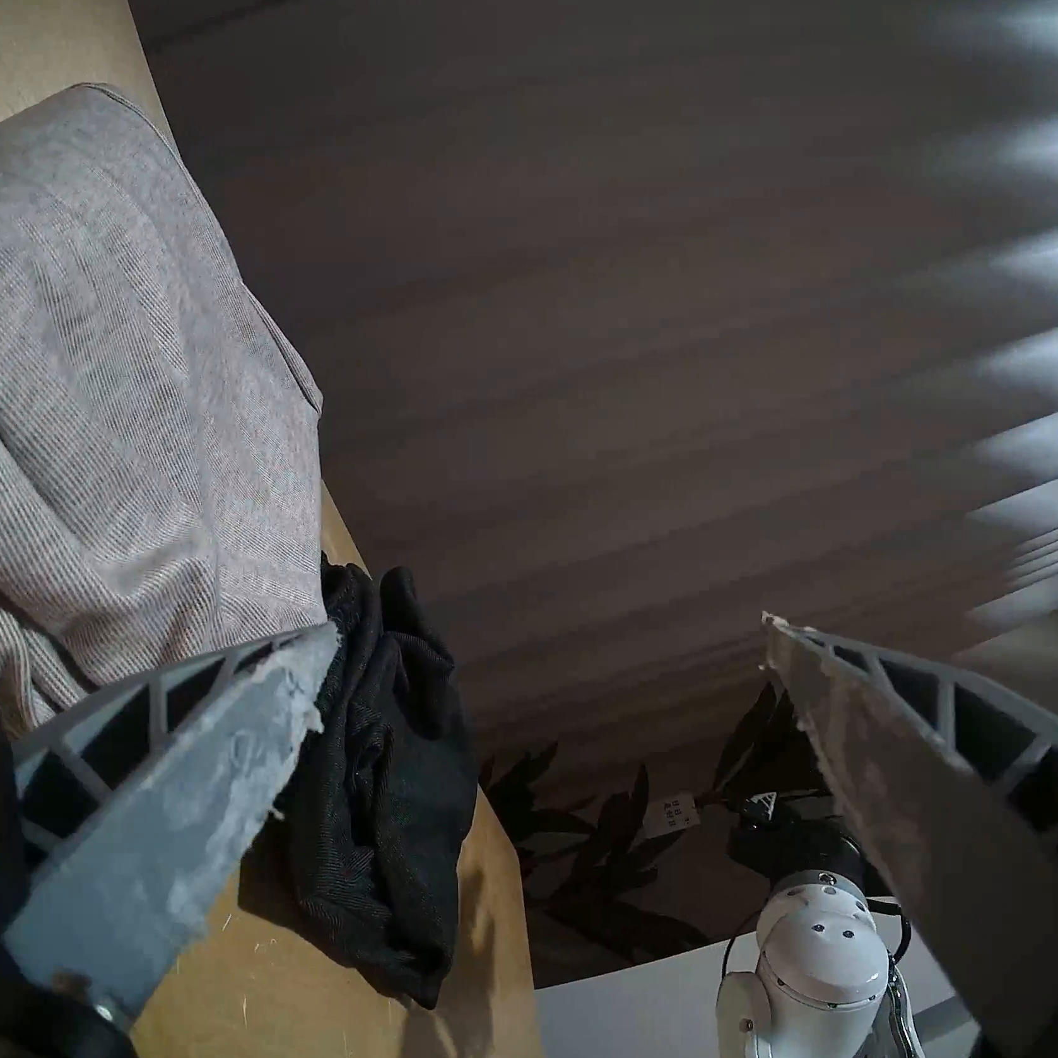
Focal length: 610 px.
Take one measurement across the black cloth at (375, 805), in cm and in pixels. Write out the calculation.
Physical size: about 24.6 cm
Edge pixels: (353, 965), (408, 573)
Apparent size = sqrt((408 - 353)^2 + (965 - 573)^2) = 396 px
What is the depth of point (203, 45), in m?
0.718
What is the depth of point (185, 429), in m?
0.203
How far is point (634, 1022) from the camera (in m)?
0.783
